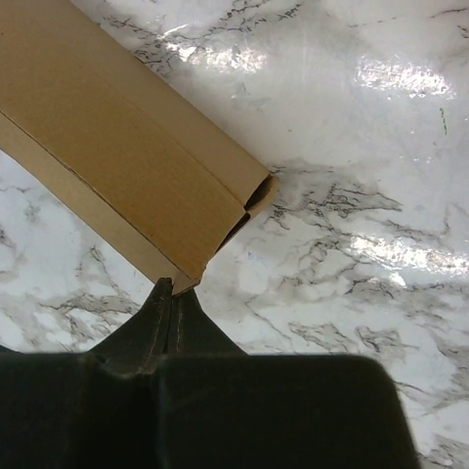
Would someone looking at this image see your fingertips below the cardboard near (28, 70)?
Yes.
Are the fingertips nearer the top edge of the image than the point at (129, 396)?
Yes.
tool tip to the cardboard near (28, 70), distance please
The distance separating the cardboard from the fingertips is 10.6 cm.
